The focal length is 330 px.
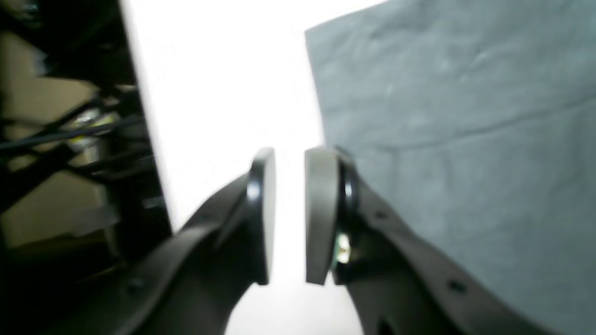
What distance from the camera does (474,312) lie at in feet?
0.183

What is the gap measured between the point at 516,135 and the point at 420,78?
0.177ft

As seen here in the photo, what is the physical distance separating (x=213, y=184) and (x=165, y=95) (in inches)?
3.61

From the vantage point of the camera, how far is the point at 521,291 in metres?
0.164

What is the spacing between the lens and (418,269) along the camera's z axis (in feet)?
0.218

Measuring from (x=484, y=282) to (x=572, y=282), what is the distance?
3.8cm

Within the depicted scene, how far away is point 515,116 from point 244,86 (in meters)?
0.170

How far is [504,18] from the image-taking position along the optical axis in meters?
0.155

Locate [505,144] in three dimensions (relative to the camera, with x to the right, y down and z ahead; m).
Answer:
(0.102, -0.011, 0.162)

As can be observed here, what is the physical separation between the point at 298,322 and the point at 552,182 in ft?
0.611

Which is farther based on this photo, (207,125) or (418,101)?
(207,125)

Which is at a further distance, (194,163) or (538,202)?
(194,163)

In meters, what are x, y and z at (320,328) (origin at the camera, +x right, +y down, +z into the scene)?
(0.016, 0.117, 0.233)

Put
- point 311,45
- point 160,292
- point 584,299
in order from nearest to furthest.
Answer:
point 160,292 < point 584,299 < point 311,45

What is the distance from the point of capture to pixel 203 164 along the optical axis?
274mm

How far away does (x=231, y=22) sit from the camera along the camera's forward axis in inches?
9.59

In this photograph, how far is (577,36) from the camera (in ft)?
0.464

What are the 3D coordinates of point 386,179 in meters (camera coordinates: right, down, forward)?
(0.052, 0.007, 0.194)

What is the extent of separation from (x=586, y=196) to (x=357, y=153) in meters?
0.111

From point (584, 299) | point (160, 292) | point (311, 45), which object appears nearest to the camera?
point (160, 292)

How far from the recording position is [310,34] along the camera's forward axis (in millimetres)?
209

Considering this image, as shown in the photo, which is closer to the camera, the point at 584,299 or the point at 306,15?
the point at 584,299

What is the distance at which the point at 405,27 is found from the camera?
0.585 feet
